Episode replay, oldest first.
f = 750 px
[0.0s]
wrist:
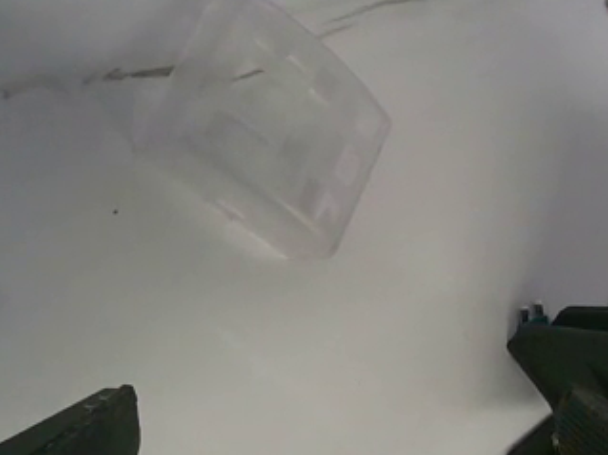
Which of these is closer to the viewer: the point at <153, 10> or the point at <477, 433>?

point at <153, 10>

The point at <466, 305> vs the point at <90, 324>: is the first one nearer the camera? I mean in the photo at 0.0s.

no

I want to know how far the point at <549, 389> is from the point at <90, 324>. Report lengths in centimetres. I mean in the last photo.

17.3

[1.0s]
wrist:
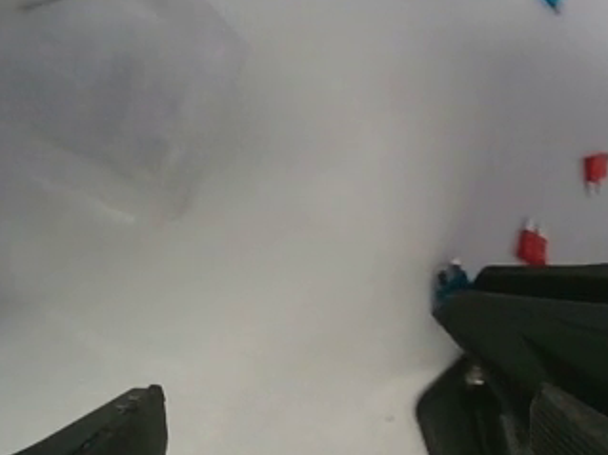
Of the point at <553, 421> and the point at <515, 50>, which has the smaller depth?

point at <553, 421>

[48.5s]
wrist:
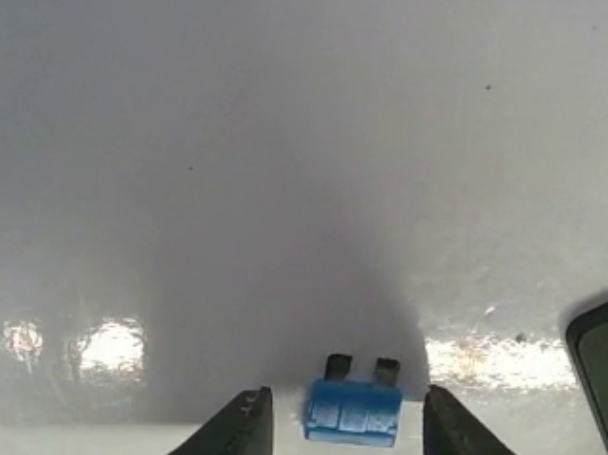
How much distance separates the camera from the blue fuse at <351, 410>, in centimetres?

14.3

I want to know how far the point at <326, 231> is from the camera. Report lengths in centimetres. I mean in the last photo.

13.9

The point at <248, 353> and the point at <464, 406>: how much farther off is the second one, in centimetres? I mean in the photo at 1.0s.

6.3

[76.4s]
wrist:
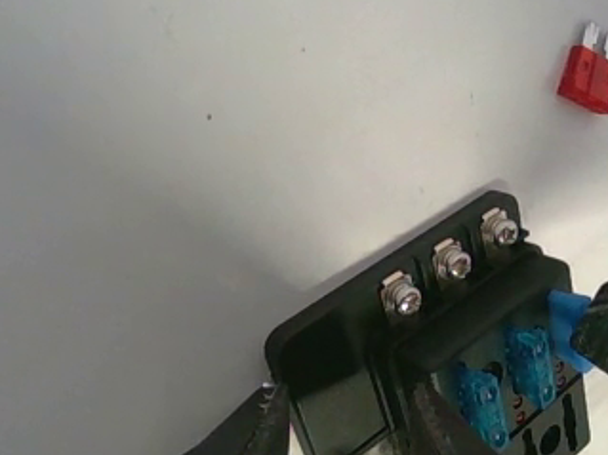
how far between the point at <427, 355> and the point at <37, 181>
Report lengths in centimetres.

8.0

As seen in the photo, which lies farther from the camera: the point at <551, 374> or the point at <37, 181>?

point at <551, 374>

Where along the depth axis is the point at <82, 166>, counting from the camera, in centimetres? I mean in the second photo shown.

18.2

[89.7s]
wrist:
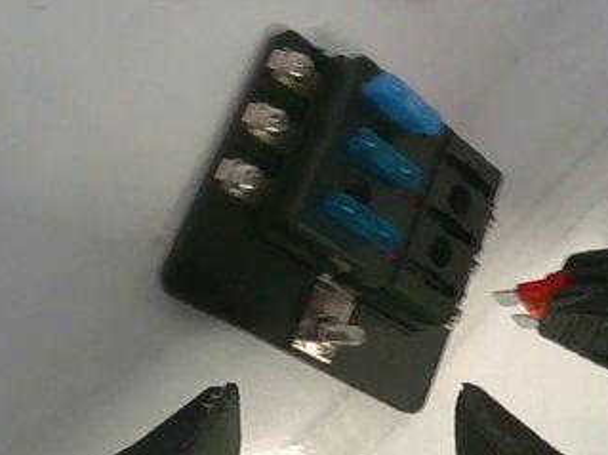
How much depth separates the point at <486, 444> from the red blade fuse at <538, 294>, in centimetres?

4.6

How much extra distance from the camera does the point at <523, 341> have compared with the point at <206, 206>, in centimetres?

6.3

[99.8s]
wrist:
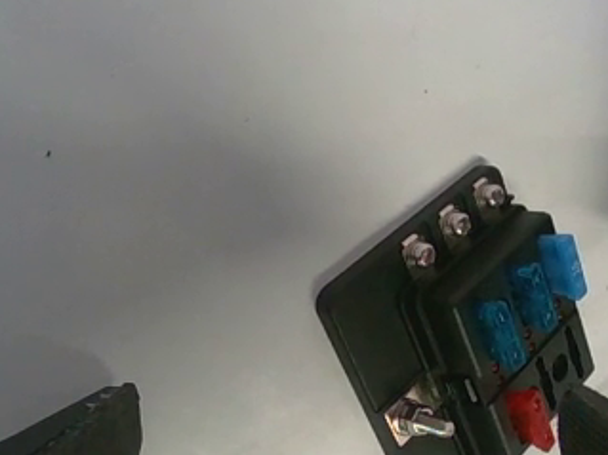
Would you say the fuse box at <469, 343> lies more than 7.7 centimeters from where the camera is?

yes

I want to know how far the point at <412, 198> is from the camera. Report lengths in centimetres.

20.1

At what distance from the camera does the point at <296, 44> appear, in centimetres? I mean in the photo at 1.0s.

22.6

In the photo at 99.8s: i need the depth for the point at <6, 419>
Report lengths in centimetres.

14.2

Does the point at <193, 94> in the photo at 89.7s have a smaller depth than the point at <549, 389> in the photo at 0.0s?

yes

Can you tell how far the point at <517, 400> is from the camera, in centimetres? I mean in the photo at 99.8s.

19.5

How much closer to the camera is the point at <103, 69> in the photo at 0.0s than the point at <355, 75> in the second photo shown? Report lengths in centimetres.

5.1

